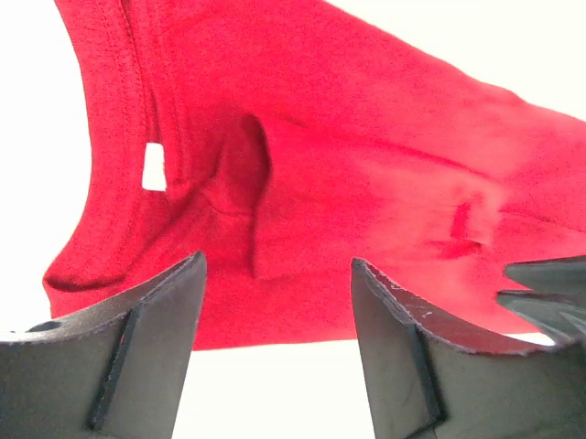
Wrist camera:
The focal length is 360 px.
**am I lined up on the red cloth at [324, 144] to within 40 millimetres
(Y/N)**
Y

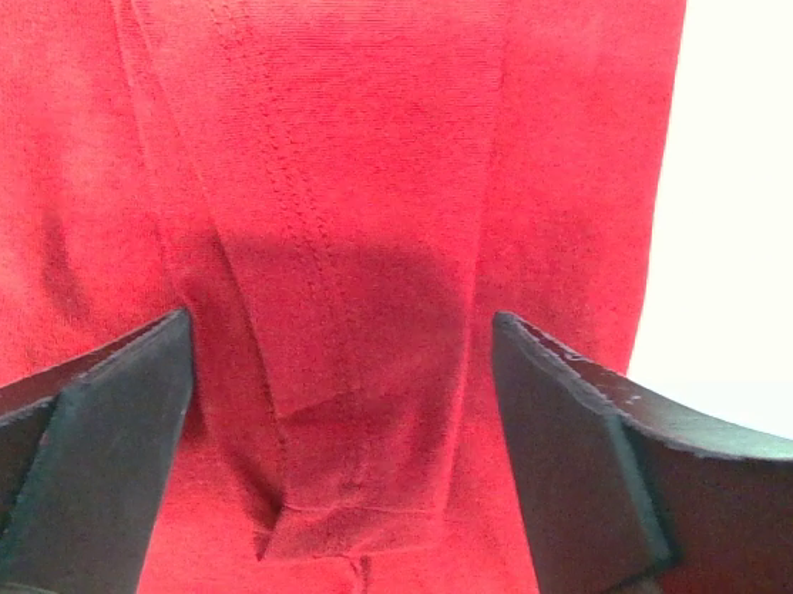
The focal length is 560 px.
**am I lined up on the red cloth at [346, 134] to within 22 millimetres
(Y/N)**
N

